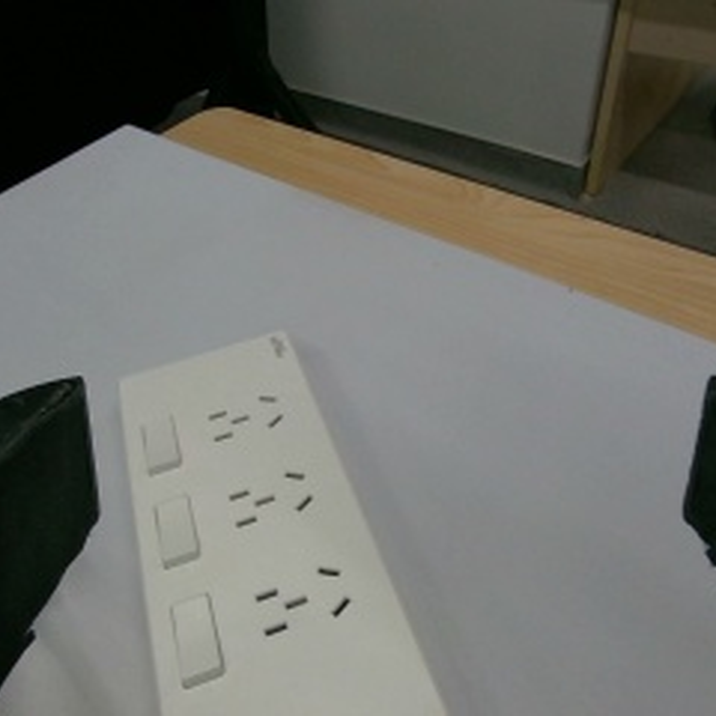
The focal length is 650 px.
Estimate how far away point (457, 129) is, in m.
1.526
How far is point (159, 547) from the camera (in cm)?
24.3
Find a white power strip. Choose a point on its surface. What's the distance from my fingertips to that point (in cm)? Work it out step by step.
Where the fingertips would meet: pixel (383, 407), depth ≈ 11.2 cm
White power strip: pixel (278, 625), depth ≈ 21.7 cm
Forward = object depth - fingertip depth = 21.7 - 11.2 = 10.5 cm
Right of the fingertips ≈ -2.7 cm
Down from the fingertips ≈ 8.1 cm
Distance = √(forward² + right² + down²) = √(10.5² + (-2.7)² + 8.1²) = 13.5 cm
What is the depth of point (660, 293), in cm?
37.4
